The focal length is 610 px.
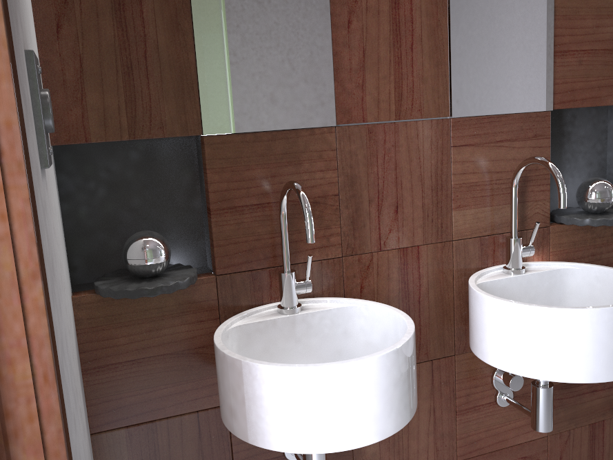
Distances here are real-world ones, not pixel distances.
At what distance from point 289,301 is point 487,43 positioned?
818 mm

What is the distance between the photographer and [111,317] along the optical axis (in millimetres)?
1329

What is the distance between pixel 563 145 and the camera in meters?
1.83

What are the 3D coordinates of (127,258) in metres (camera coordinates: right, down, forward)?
(-0.38, 0.06, 1.28)

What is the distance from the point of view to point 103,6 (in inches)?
48.5

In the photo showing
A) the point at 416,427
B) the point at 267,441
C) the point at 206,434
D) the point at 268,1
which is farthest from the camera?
the point at 416,427

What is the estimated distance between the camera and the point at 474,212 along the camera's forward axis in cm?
162

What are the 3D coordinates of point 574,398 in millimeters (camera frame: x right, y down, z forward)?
(801, 506, 1841)

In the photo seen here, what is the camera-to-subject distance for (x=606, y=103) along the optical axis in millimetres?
1718

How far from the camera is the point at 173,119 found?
4.31ft

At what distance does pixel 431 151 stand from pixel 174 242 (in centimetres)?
68

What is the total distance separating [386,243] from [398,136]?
265 millimetres

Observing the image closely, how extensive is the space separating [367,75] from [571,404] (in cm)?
117

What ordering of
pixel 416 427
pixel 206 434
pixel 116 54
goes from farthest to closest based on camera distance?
pixel 416 427
pixel 206 434
pixel 116 54

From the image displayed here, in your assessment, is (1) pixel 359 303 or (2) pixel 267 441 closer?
(2) pixel 267 441

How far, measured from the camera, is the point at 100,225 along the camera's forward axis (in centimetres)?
140

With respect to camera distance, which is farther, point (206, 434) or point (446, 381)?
point (446, 381)

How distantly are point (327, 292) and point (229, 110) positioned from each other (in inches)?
19.5

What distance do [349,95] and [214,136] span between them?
1.11 feet

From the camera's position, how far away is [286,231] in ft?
4.53

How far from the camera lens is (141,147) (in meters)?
1.41

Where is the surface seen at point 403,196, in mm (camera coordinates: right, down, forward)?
(242, -85, 1536)

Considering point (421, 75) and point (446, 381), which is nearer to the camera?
point (421, 75)
